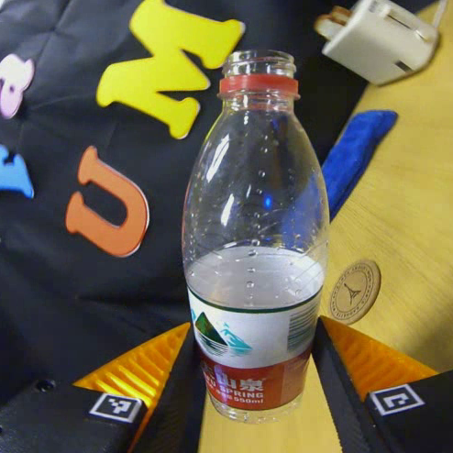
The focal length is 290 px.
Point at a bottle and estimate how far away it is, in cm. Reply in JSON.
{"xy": [256, 194], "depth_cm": 9.3}
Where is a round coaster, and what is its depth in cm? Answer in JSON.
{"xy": [358, 286], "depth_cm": 33.0}
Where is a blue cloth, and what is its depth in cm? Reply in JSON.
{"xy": [350, 156], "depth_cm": 50.2}
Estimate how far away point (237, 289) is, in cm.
9.3
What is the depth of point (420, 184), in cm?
31.7
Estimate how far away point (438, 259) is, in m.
0.232
